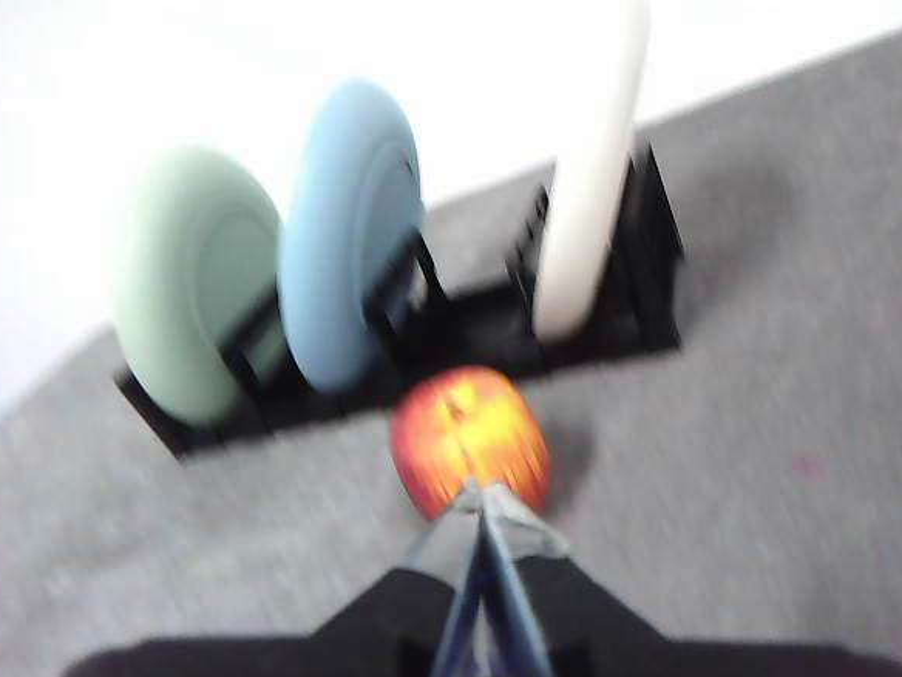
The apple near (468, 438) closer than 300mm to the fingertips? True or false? true
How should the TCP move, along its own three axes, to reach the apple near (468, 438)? left: 6mm / down: 63mm / forward: 151mm
